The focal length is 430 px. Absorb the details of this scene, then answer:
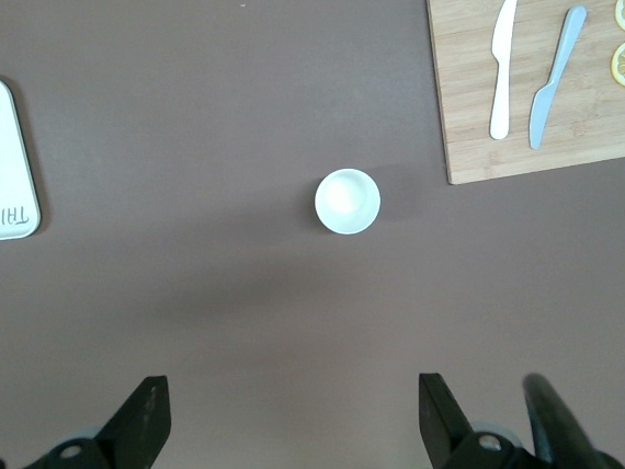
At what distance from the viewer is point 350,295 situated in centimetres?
60.2

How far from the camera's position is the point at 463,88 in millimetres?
527

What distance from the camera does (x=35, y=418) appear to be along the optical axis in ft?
2.178

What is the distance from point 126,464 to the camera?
0.393ft

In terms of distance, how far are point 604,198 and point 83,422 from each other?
0.826m

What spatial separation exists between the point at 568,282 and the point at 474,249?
142mm

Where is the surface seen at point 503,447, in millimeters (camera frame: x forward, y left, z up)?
(101, -46, -51)

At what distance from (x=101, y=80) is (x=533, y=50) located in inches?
21.90

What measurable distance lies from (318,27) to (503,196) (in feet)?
1.082

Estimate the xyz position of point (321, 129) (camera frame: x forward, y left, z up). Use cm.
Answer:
(55.9, -1.2, 13.9)

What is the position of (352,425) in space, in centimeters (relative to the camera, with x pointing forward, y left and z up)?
(64.2, -6.0, -28.9)

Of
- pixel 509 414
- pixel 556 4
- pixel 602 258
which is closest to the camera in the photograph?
pixel 556 4

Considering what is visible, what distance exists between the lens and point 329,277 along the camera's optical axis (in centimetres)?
59.8

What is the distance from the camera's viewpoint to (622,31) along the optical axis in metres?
0.505

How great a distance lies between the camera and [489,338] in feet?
1.985

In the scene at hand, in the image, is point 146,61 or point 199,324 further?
point 199,324

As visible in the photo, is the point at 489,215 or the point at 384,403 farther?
the point at 384,403

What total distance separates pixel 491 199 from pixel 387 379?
29.8 centimetres

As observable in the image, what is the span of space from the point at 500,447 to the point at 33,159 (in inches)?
26.11

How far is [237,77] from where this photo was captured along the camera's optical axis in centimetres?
55.0

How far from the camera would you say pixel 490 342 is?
606 mm

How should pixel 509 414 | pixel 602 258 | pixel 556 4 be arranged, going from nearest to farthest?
1. pixel 556 4
2. pixel 602 258
3. pixel 509 414

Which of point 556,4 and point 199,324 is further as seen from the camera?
point 199,324
